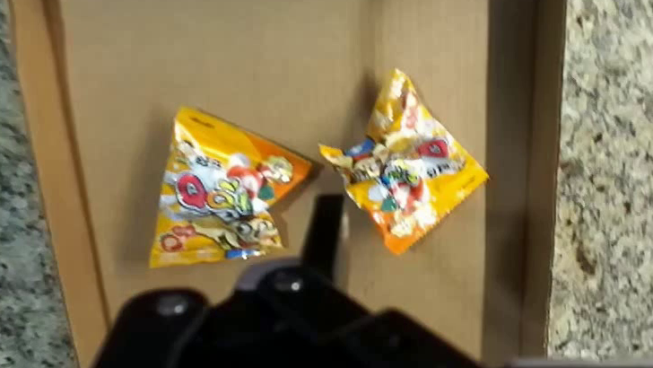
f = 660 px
Estimate the camera's range to the spot at (387, 11). Give it in centimeters.
Roughly 42.8 centimeters
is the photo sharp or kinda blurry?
a bit blurry
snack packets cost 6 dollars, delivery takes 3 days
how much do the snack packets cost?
the snack packets cost 6 dollars.
Distance of the spot at (131, 205) from the lens? Give it in centimeters.
Roughly 47.3 centimeters
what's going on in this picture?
two shiny, colorful packets are lying in an open cardboard box on a speckled surface, with a black gripper reaching in from the bottom.
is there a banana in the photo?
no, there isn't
How much farther from the viewer is the spot at (175, 26) than the spot at (379, 346)? Give it in centimeters.
Roughly 33.7 centimeters
Between the point at (550, 117) and the spot at (565, 268), which is nearer the lens?
The point at (550, 117)
